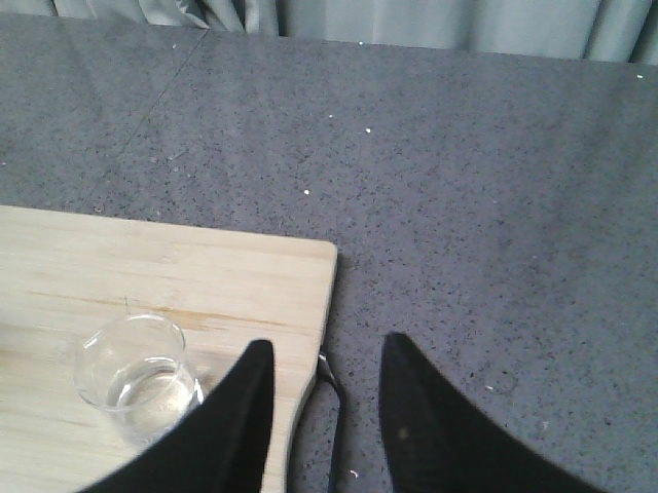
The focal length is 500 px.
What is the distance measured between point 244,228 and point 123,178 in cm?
12.5

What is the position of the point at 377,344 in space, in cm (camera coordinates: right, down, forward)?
(2.9, 7.0, 32.1)

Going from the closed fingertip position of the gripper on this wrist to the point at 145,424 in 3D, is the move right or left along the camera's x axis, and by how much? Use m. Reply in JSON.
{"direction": "left", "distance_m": 0.098}

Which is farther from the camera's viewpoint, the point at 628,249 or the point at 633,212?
the point at 633,212

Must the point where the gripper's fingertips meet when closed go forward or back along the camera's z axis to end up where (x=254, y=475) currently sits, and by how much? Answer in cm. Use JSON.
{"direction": "back", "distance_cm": 3.4}

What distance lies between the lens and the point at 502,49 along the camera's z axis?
0.57 m

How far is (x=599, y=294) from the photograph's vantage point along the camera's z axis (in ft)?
1.14

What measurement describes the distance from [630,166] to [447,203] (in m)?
0.17

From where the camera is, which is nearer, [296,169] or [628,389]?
[628,389]

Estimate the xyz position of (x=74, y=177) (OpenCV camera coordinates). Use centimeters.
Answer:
(-22.0, -5.0, 43.3)

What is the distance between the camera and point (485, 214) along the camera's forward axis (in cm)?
39.9

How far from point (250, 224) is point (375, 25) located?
314mm

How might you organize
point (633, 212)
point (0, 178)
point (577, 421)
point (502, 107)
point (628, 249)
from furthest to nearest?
point (502, 107) → point (0, 178) → point (633, 212) → point (628, 249) → point (577, 421)

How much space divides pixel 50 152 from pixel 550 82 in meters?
0.49

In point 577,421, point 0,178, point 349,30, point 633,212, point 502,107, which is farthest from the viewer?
point 349,30

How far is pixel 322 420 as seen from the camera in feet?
0.94

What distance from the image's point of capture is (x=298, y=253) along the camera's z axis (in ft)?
1.14

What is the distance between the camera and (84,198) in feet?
1.36

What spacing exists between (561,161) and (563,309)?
6.29 inches

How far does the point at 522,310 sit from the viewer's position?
33.8 cm

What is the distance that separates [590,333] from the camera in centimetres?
32.6

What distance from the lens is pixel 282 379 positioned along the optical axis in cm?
28.5

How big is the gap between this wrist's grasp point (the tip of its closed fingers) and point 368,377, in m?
0.20

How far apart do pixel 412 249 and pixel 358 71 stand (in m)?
0.26

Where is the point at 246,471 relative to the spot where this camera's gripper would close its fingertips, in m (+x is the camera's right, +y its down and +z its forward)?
(-0.014, 0.004, -0.041)

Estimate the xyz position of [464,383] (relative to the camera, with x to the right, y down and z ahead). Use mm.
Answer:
(79, 89, 303)

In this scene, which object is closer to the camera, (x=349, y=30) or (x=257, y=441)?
(x=257, y=441)
